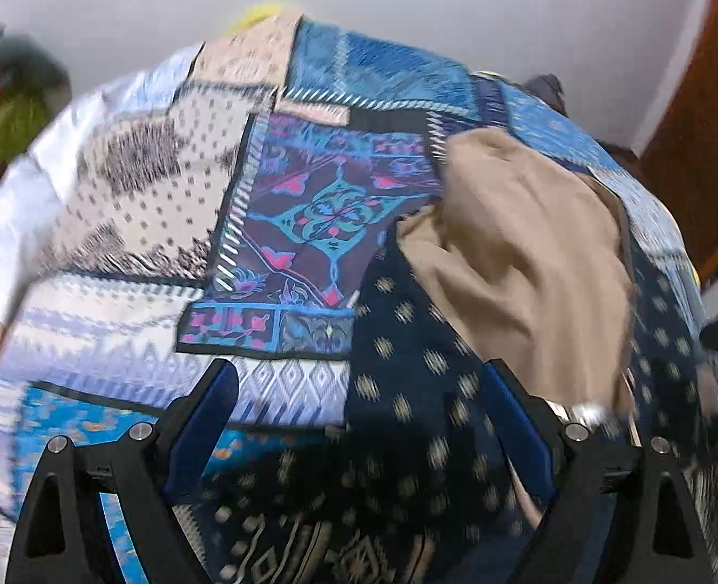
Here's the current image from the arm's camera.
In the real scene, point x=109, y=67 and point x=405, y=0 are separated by 1118 millimeters, point to point.
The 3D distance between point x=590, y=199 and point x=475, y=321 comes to 171 millimeters.
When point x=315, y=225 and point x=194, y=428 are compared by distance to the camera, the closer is point x=194, y=428.
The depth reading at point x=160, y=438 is 65 millimeters.
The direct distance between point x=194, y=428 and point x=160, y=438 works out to 11 millimeters.
